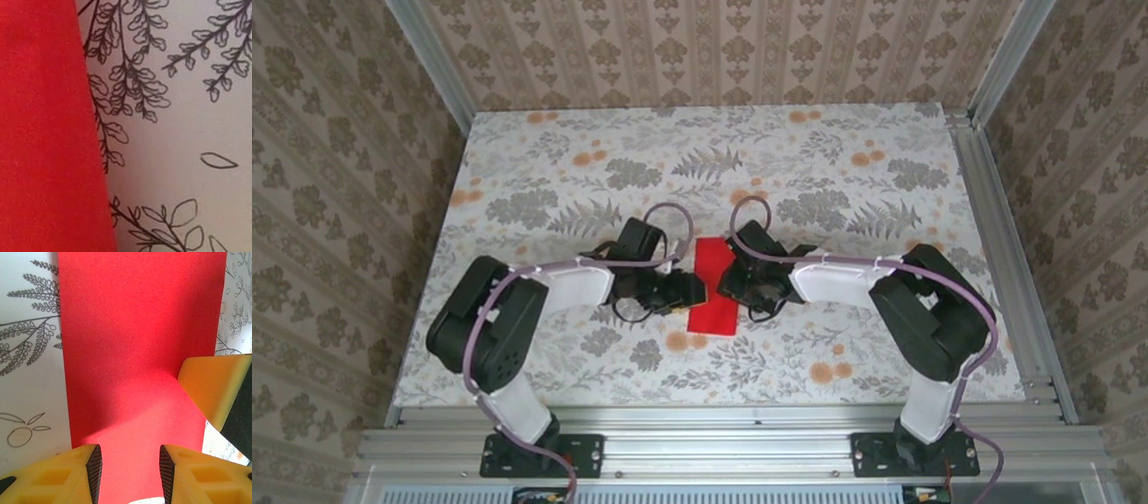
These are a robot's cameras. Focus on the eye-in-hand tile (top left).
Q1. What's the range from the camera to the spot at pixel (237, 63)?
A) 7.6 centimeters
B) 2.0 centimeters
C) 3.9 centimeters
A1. A)

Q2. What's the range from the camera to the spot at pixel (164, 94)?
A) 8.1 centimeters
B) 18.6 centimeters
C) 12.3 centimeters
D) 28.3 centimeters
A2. A)

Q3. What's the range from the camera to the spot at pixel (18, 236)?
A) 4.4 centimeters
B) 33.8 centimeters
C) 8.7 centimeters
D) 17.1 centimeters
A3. C)

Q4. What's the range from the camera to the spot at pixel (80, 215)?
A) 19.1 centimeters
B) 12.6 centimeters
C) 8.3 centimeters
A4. C)

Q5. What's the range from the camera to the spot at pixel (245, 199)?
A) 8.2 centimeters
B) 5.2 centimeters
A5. A)

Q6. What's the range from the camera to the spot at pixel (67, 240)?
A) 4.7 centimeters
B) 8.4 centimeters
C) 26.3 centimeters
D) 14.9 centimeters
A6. B)

